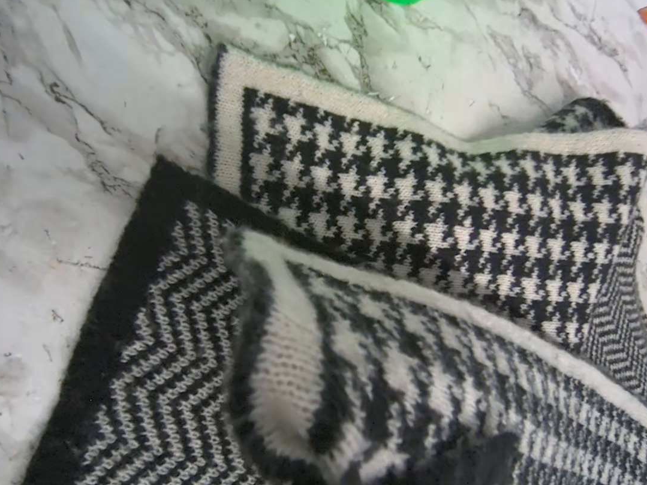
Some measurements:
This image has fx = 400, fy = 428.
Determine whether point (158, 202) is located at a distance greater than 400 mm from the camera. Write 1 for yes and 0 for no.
0
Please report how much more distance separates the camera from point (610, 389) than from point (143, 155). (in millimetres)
91 mm
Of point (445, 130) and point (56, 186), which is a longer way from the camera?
point (445, 130)
